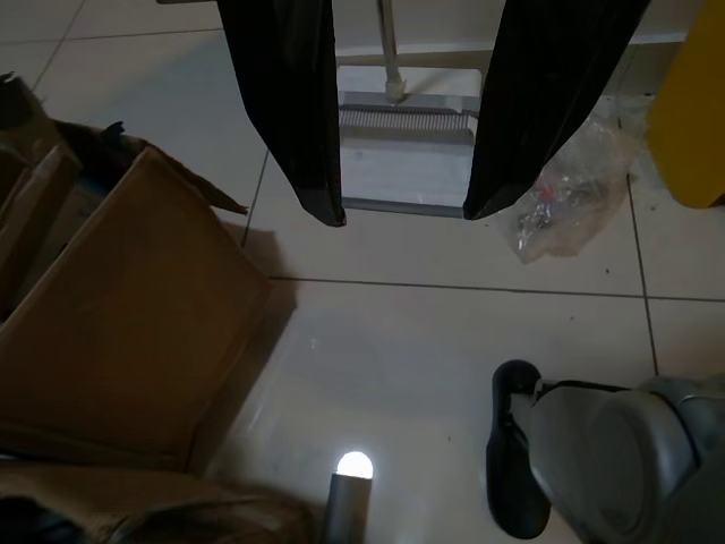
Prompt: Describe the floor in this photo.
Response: The floor is covered in large, pale, glossy tiles with dark lines between them.

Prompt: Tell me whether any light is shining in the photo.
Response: Yes, there is a bright white light at the end of a dark stick-like object near the bottom.

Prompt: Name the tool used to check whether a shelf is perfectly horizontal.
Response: A spirit level

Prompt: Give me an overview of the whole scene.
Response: A dim view looks down at a pale tiled floor, with two black gripper fingers reaching in from the top. Worn brown cardboard is on the left, and a crumpled clear bag and part of something yellow are on the right. A white and grey object with a ridged strip sits between the fingers, and a grey and black device is at the lower right.

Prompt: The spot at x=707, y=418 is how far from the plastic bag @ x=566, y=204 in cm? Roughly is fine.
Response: 45 centimetres

